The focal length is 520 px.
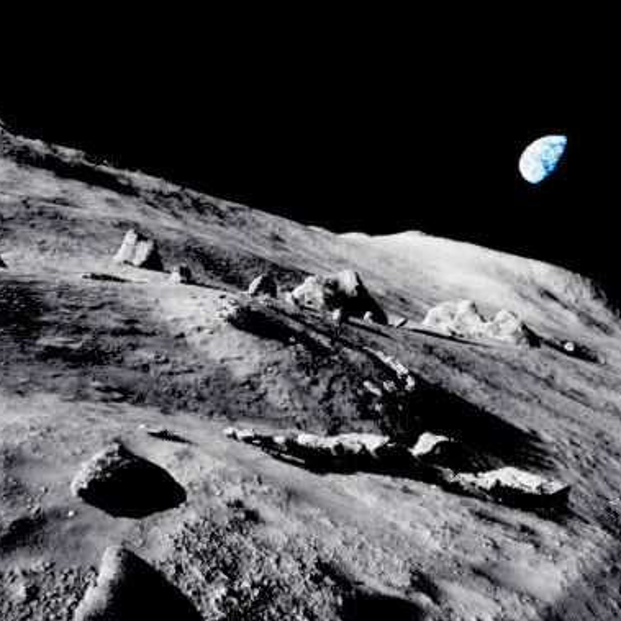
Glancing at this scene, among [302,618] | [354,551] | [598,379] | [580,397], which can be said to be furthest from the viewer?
[598,379]

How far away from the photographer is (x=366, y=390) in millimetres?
29094

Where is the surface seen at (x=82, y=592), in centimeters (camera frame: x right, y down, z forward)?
(-187, 228, 426)

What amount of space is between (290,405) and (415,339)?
4241 cm

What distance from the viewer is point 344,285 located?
247 feet

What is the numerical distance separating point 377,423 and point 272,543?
1982 cm

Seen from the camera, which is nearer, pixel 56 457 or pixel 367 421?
pixel 56 457

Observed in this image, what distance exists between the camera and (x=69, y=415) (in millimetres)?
9403

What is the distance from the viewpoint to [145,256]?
65.0 metres

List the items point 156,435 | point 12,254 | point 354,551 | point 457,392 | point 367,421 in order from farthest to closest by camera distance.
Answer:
point 12,254 > point 457,392 > point 367,421 > point 156,435 > point 354,551

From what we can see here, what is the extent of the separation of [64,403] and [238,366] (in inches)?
535

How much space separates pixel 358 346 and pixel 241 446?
32782mm

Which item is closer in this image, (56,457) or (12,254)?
(56,457)

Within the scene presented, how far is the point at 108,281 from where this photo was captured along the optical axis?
39.5 metres

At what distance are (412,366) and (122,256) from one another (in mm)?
39930

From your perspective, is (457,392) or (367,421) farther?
(457,392)

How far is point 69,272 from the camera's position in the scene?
143ft

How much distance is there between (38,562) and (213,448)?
5.53 m

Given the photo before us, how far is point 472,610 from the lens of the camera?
5.87 metres

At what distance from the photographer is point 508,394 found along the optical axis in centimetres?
5042

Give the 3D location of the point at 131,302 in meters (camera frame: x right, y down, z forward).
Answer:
(-10.46, -0.46, 29.39)

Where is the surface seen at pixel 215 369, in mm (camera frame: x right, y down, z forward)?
(-4166, 2492, 22416)

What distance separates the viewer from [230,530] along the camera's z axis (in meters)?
6.24
